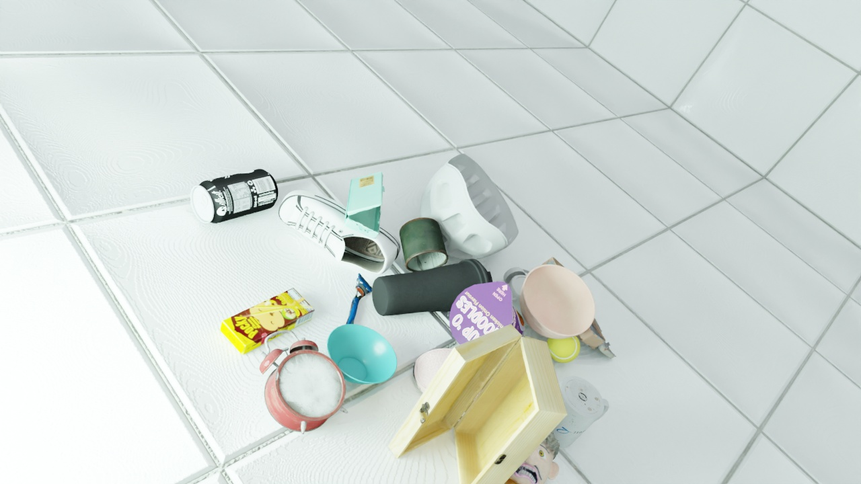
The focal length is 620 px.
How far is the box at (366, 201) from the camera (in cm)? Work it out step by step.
Endpoints: (375, 173), (369, 237)
Physical span ≈ 12.4 cm
Span in pixels = √((375 - 369)² + (237 - 173)²) = 64 px
Distance from the camera = focal length × physical span / span in pixels = 620 × 12.4 / 64 = 120.1 cm
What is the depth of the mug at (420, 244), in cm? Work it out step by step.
Endpoints: (418, 217), (428, 269)
Physical span ≈ 10.5 cm
Span in pixels = √((428 - 418)² + (269 - 217)²) = 53 px
Distance from the camera = focal length × physical span / span in pixels = 620 × 10.5 / 53 = 122.8 cm
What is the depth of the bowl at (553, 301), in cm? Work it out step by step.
Endpoints: (519, 301), (594, 301)
Physical span ≈ 14.5 cm
Span in pixels = 594 - 519 = 75 px
Distance from the camera = focal length × physical span / span in pixels = 620 × 14.5 / 75 = 119.9 cm
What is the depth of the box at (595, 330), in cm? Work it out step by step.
Endpoints: (551, 257), (605, 356)
Physical span ≈ 24.2 cm
Span in pixels = √((605 - 551)² + (356 - 257)²) = 113 px
Distance from the camera = focal length × physical span / span in pixels = 620 × 24.2 / 113 = 132.8 cm
